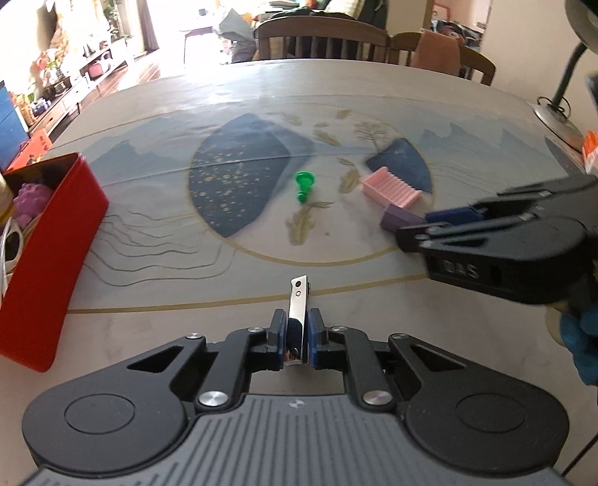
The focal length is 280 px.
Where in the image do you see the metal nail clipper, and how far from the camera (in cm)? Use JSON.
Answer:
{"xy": [297, 299], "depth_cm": 16.5}

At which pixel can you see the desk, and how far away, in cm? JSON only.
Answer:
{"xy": [149, 262], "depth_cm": 19.5}

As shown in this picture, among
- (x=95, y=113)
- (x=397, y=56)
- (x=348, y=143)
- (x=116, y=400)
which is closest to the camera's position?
(x=116, y=400)

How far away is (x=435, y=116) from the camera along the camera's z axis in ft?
1.105

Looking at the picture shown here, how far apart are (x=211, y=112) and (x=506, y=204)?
340 millimetres

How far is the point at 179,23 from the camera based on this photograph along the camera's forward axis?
3029 millimetres

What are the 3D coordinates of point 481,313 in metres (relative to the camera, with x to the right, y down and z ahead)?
(0.140, 0.048, 0.173)

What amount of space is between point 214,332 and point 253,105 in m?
0.292

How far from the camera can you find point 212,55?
2.444 meters

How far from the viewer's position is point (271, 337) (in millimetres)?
106

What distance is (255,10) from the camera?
275.5 centimetres

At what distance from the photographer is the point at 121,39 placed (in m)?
2.482

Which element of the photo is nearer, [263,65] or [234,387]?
[234,387]

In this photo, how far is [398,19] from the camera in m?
1.375

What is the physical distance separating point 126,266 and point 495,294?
238 mm

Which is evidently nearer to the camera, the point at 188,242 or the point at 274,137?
the point at 188,242

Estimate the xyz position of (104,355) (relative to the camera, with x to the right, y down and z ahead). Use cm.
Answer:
(-13.3, 7.3, 15.1)

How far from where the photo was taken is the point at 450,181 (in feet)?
0.833

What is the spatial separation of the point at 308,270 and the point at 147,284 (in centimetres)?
11.9
